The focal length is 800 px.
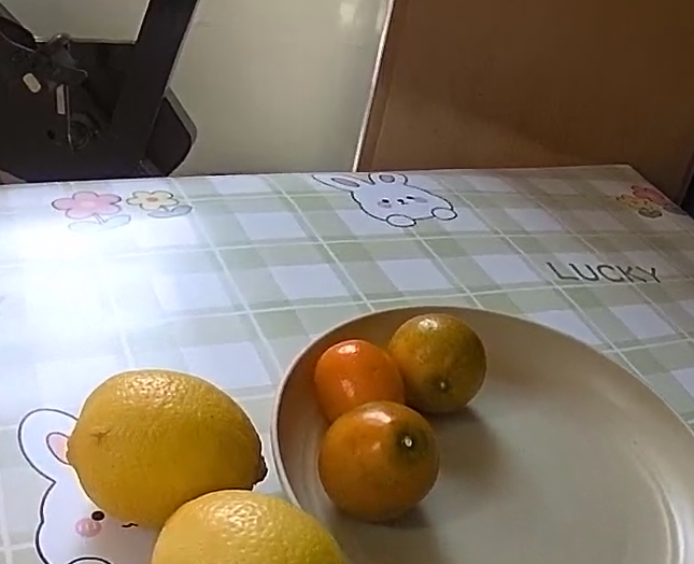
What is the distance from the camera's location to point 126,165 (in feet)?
3.541

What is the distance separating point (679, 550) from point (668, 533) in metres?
0.012

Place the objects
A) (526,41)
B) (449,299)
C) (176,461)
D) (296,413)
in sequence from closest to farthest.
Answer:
(176,461) → (296,413) → (449,299) → (526,41)

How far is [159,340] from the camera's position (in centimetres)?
35.1

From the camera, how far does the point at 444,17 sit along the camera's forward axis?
0.658 m

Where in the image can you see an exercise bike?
[97,88]

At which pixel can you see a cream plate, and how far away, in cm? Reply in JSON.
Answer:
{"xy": [588, 531], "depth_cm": 29.6}

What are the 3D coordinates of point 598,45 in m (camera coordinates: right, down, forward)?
(0.217, -0.208, 0.653)

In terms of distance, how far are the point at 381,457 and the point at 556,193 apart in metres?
0.388

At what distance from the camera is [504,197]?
1.855 feet

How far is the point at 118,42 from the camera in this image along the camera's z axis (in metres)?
1.007

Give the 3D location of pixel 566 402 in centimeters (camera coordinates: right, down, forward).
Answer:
(10.1, 5.3, 35.7)

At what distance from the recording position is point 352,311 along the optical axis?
39.9 cm

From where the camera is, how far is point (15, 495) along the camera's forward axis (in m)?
0.260

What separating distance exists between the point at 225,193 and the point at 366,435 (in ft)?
0.845

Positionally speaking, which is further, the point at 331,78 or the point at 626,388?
the point at 331,78

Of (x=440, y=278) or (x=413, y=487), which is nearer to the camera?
(x=413, y=487)

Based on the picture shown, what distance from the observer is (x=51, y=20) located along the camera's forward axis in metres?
1.251

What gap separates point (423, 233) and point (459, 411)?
167 millimetres
